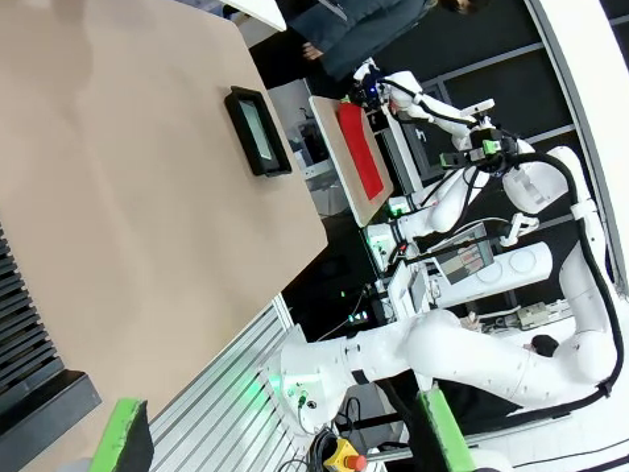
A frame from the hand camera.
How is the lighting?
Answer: The scene is brightly lit, with the white areas on the right looking washed out.
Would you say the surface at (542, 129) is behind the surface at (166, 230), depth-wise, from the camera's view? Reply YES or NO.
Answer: YES.
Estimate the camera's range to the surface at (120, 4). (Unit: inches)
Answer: About 25.5 inches.
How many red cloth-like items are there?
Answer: One
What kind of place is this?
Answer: A robotics lab or workshop
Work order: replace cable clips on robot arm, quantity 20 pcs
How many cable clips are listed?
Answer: The work order lists 20 pcs of cable clips.
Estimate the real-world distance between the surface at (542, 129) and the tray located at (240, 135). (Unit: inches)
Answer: About 171.1 inches.
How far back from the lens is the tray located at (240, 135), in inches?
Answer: About 34.8 inches.
